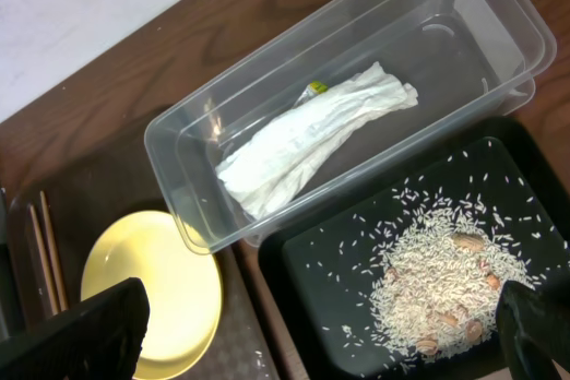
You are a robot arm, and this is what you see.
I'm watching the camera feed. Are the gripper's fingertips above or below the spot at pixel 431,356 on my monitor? The gripper's fingertips appear above the spot at pixel 431,356 in the camera image.
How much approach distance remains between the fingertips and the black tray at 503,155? 0.24 m forward.
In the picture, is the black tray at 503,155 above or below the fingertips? The black tray at 503,155 appears above the fingertips in the picture.
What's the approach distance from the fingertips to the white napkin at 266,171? 0.25 m along the approach axis.
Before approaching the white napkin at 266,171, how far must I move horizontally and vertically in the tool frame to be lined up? You'd move 0.05 m left and 0.07 m down.
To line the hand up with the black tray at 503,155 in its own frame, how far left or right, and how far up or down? Move the gripper 0.17 m right and 0.04 m down.
